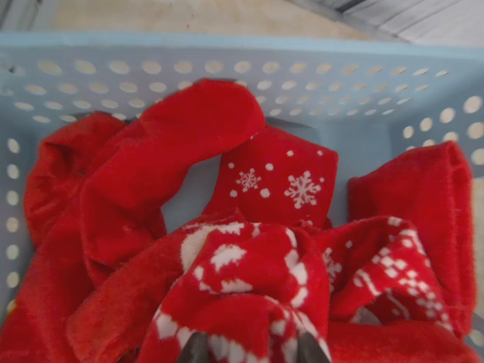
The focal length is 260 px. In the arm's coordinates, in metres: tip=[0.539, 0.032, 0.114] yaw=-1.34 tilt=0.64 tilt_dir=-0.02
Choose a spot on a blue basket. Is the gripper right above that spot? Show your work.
Blue basket: at (225, 53)
Where the gripper would land: (244, 340)
Error right in the image ≈ -0.006 m
Error up in the image ≈ 0.116 m
Image right, in the arm's axes = (cos(yaw), sin(yaw)) = (cos(-1.34), sin(-1.34)) = (0.229, -0.973)
Image up, in the arm's axes = (-sin(yaw), cos(yaw)) = (0.973, 0.229)
Move = error right × image right + error up × image up = -0.006 × (0.229, -0.973) + 0.116 × (0.973, 0.229) = (0.111, 0.032) m
Target = tip + move = (0.539, 0.032) + (0.111, 0.032) = (0.650, 0.064) m
Length of the move = √(0.111² + 0.032²) = 0.116 m
Lined up (within 0.02 m)? 0.116 ≥ 0.02, so no
